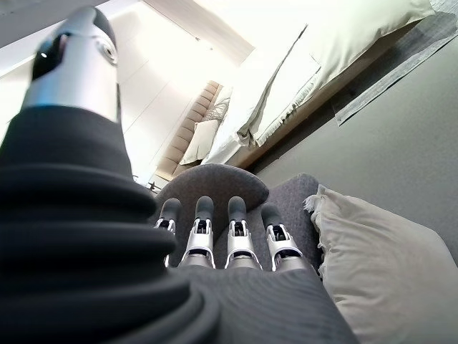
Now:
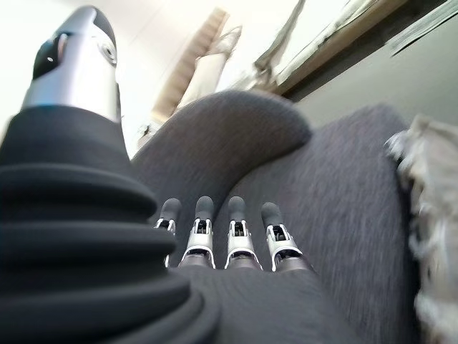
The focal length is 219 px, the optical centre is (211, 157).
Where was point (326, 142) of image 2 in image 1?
[274, 200]
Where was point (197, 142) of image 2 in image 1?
[188, 202]
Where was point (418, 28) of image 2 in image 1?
[354, 105]
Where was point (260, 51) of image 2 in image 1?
[241, 123]
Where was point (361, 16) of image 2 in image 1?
[309, 100]
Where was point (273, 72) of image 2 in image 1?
[253, 137]
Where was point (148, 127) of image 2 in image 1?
[152, 184]
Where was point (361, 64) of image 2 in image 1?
[319, 131]
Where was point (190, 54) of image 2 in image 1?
[189, 120]
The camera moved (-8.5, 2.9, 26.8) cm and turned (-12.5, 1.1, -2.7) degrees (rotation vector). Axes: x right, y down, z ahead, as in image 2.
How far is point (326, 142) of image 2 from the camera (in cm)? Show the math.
Match in image 1: (274, 200)
Lens distortion: small
Corrected for the turn = (274, 200) rotated by (12.5, -1.1, 2.7) degrees = (267, 154)
Shift in x = 267 - 326 = -59 px
Pixels from centre = 267 - 211 = 56 px
Depth = (focal length * move right - pixels from centre * move ahead) / shift = (219 * (-8.5) - 56 * 26.8) / (-59) = (-1861.5 - 1500.8) / (-59) = -3362.3 / (-59) = 57.0 cm
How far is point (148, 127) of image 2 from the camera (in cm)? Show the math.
Match in image 1: (152, 184)
Lens distortion: small
Corrected for the turn = (152, 184) rotated by (12.5, -1.1, 2.7) degrees = (147, 133)
Shift in y = 133 - 127 = 6 px, too small to triangulate
Estimated depth ~ 223.3 cm
